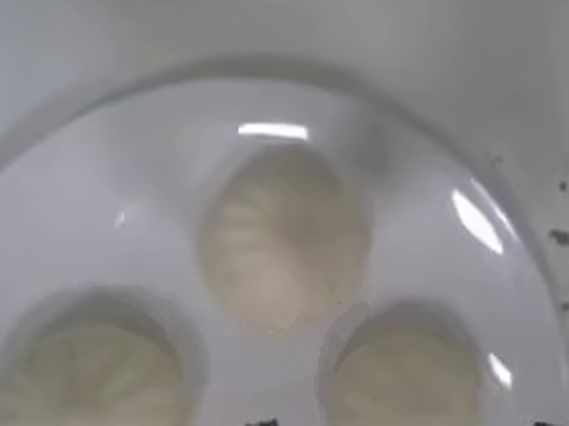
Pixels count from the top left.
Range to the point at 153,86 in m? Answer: 0.347 m
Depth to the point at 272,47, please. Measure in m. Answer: 0.358 m
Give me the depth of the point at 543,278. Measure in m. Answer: 0.359 m
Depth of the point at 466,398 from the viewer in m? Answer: 0.336 m
